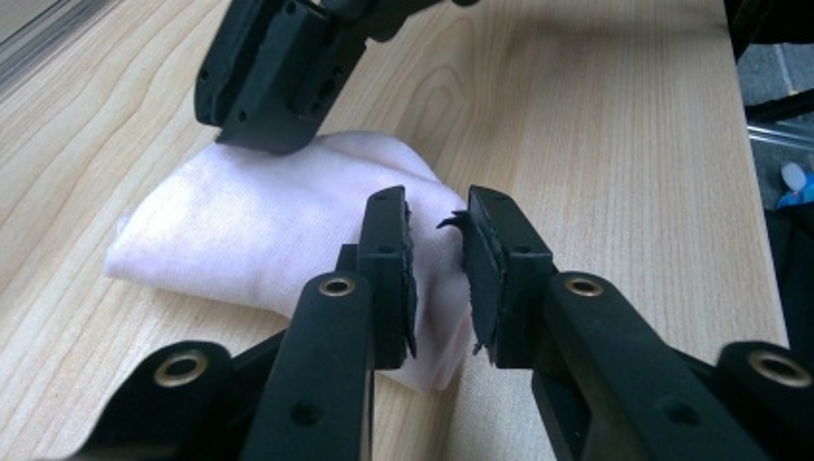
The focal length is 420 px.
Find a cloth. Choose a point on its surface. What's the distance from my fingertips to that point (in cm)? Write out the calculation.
Where the fingertips would meet: at (444, 238), depth ≈ 11.2 cm
Cloth: at (239, 219), depth ≈ 10.2 cm
Forward = object depth - fingertip depth = 10.2 - 11.2 = -1.0 cm
Right of the fingertips ≈ -5.1 cm
Down from the fingertips ≈ -0.5 cm
Straight-line distance = √(forward² + right² + down²) = √((-1.0)² + (-5.1)² + (-0.5)²) = 5.2 cm
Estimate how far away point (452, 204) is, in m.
0.103
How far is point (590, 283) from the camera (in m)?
0.068
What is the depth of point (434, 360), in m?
0.093
